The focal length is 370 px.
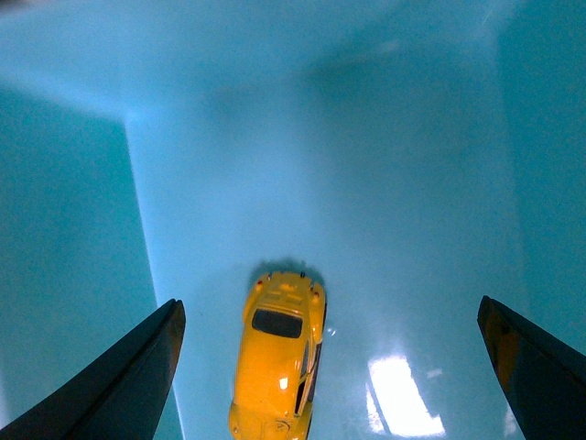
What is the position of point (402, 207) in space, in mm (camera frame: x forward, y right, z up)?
(207, 62, 10)

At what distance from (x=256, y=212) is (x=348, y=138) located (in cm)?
7.0

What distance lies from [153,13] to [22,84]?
0.082 meters

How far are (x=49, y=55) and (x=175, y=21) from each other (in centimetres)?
5.8

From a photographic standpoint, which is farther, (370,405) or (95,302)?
(370,405)

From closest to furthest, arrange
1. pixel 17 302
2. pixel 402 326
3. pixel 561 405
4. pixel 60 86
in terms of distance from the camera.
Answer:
1. pixel 561 405
2. pixel 17 302
3. pixel 60 86
4. pixel 402 326

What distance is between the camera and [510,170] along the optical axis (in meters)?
0.192

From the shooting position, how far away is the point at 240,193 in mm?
226

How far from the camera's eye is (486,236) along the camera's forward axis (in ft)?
0.651

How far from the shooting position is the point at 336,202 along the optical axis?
0.214 metres

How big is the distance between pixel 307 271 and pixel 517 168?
126 mm

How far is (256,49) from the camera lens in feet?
0.563

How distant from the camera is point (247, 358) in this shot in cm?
19.1

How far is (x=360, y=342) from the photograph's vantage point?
0.218 meters

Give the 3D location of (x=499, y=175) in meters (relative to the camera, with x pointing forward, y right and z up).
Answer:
(0.193, 0.110, 0.027)

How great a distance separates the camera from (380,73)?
20.1 cm
